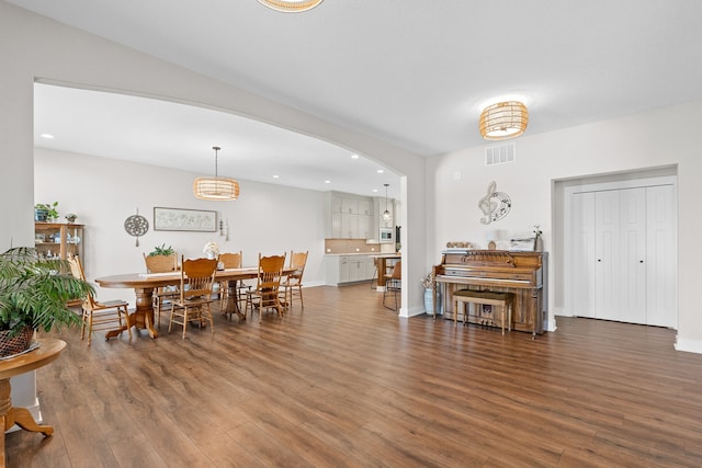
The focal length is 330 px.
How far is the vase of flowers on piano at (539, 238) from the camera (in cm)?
460.2
